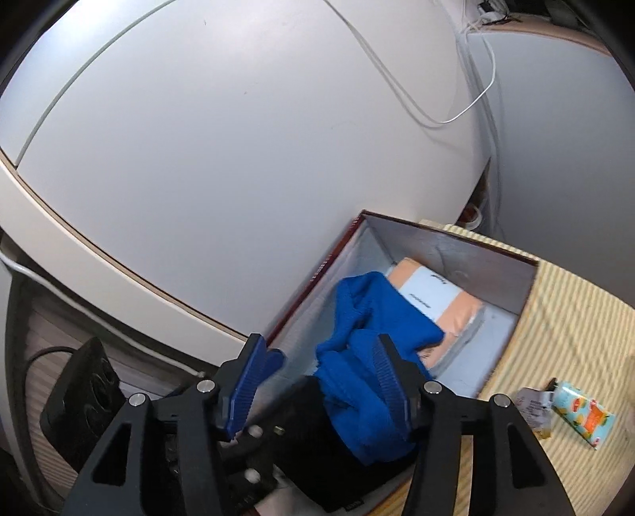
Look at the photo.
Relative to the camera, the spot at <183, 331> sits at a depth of 19 centimeters.
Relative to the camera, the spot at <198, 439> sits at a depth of 5 centimeters.
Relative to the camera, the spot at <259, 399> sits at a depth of 25 centimeters.
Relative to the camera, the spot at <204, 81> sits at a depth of 13 centimeters.
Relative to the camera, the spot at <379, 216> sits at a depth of 24 centimeters.
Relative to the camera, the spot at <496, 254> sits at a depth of 15 centimeters.
